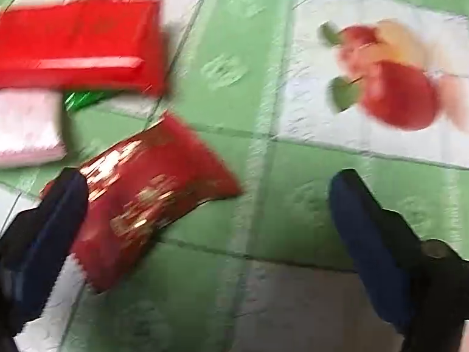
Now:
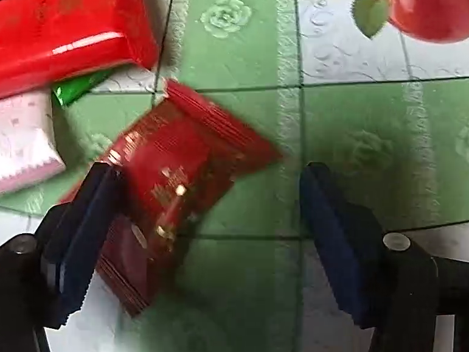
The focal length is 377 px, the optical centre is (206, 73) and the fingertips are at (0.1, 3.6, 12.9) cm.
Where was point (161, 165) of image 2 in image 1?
[146, 176]
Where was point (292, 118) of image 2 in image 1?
[258, 163]
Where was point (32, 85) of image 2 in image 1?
[50, 85]
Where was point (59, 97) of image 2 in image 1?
[70, 102]
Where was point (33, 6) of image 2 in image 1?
[65, 21]
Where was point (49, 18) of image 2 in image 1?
[77, 35]
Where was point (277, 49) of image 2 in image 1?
[259, 105]
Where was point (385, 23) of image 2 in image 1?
[355, 103]
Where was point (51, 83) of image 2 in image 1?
[66, 88]
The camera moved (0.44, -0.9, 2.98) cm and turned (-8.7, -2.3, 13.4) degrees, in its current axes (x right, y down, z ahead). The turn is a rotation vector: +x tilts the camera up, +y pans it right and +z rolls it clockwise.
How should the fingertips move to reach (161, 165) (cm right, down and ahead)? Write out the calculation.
Match in image 1: (146, 176)
Lens distortion: small
Without the rotation = (146, 176) rotated by (8.7, 2.3, -13.4) degrees = (181, 126)
Disparity in y = 126 − 165 = -39 px
Pixels from centre = 126 − 73 = 53 px
Depth = (focal length × move down − pixels from centre × move ahead) / disparity = (377 × (-0.9) − 53 × 2.98) / (-39) = (-339.3 − 157.94) / (-39) = -497.24 / (-39) = 12.7 cm
Right of the camera = (x − centre x) × depth / focal length = (161 − 206) × 12.7 / 377 = -1.5 cm
Down from the camera = (y − centre y) × depth / focal length = (165 − 73) × 12.7 / 377 = 3.1 cm
From the fingertips = (right, down, depth) − fingertips = (-1.5, 3.1, 12.7) − (0.1, 3.6, 12.9) = (-1.6, -0.5, -0.2) cm
Between the fingers? yes
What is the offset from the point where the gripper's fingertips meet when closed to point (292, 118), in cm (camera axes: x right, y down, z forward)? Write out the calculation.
Match in image 1: (258, 163)
Lens distortion: small
Without the rotation = (258, 163) rotated by (8.7, 2.3, -13.4) degrees = (285, 89)
Disparity in y = 89 − 118 = -29 px
Pixels from centre = 89 − 73 = 16 px
Depth = (focal length × move down − pixels from centre × move ahead) / disparity = (377 × (-0.9) − 16 × 2.98) / (-29) = (-339.3 − 47.68) / (-29) = -386.98 / (-29) = 13.3 cm
Right of the camera = (x − centre x) × depth / focal length = (292 − 206) × 13.3 / 377 = 3.0 cm
Down from the camera = (y − centre y) × depth / focal length = (118 − 73) × 13.3 / 377 = 1.6 cm
From the fingertips = (right, down, depth) − fingertips = (3.0, 1.6, 13.3) − (0.1, 3.6, 12.9) = (2.9, -2.0, 0.4) cm
Between the fingers? no
